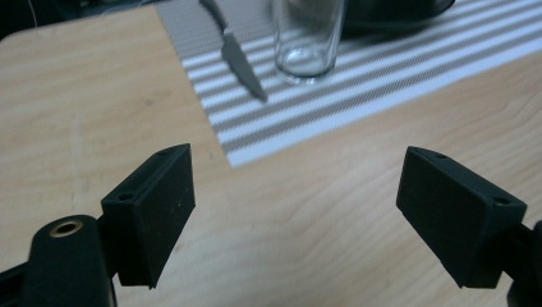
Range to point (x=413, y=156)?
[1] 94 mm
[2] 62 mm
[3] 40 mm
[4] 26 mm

1

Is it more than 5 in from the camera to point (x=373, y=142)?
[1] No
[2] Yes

2

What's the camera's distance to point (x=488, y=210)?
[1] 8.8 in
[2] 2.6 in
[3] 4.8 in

2

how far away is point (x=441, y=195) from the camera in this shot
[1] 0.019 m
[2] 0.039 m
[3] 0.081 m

3

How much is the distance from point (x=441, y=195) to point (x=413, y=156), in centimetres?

1.7 cm.

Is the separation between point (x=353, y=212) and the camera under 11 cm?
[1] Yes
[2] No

2

